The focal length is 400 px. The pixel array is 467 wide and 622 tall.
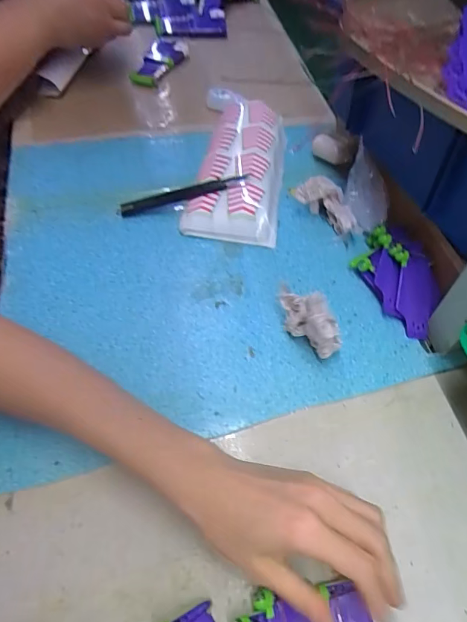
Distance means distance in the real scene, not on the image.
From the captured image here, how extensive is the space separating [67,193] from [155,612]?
0.442 meters

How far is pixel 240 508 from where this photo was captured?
23.6 cm

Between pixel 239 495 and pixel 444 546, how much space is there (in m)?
0.176

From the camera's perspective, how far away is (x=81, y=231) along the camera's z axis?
478 mm

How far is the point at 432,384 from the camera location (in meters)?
0.360

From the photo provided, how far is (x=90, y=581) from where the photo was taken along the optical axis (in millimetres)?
276

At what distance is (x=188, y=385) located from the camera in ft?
1.203

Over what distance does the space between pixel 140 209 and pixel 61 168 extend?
0.132 m

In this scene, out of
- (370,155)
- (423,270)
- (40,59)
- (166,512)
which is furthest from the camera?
(40,59)

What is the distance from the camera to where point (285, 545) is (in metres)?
0.222

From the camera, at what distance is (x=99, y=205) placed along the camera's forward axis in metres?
0.500

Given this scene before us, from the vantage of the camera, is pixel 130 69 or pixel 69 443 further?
pixel 130 69

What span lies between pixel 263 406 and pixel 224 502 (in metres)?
0.119

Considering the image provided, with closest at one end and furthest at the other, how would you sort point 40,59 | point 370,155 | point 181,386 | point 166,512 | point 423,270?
point 166,512
point 181,386
point 423,270
point 370,155
point 40,59

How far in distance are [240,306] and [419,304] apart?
0.182 m

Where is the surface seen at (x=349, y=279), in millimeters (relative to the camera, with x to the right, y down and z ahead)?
(130, -33, 438)

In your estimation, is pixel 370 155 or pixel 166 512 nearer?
pixel 166 512

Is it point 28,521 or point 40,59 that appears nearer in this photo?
point 28,521

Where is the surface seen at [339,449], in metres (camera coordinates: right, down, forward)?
(0.092, 0.120, 0.325)

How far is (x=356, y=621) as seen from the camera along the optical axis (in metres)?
0.247

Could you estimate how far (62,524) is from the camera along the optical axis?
0.299 metres

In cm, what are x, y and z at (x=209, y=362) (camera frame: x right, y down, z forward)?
(-2.1, 5.0, 37.9)

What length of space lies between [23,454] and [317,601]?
246 mm
